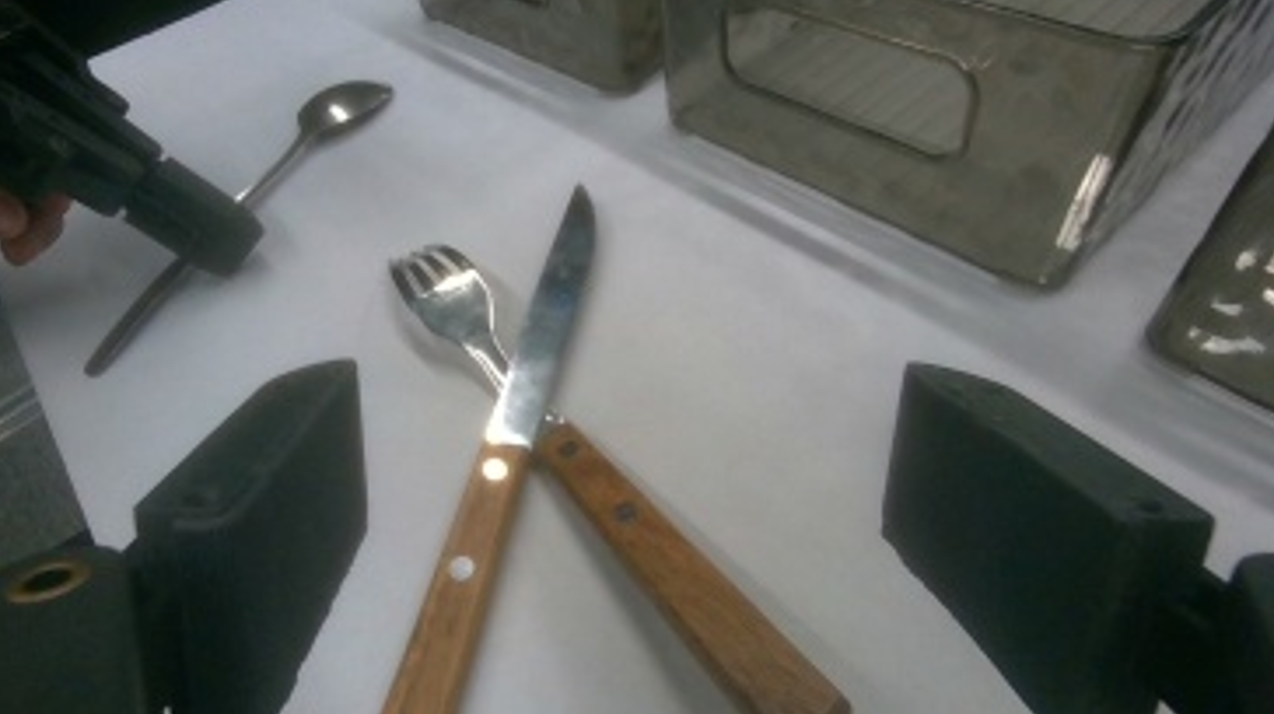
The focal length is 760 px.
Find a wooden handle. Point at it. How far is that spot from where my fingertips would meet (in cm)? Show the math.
Where the fingertips would meet: at (615, 398), depth ~ 11.2 cm
Wooden handle: at (418, 712), depth ~ 15.9 cm
Forward = object depth - fingertip depth = 15.9 - 11.2 = 4.7 cm
Right of the fingertips ~ -3.8 cm
Down from the fingertips ~ 6.9 cm
Distance = sqrt(forward**2 + right**2 + down**2) = sqrt(4.7**2 + (-3.8)**2 + 6.9**2) = 9.2 cm
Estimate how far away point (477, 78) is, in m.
0.346
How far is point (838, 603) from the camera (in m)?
0.170
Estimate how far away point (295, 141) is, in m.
0.327
